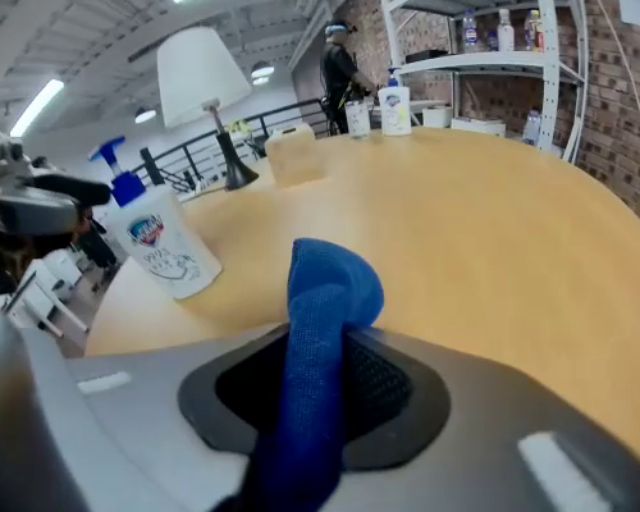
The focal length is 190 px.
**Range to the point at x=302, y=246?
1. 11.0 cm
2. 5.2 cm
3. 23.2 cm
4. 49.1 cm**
1.

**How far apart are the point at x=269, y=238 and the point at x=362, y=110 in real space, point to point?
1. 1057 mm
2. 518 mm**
2.

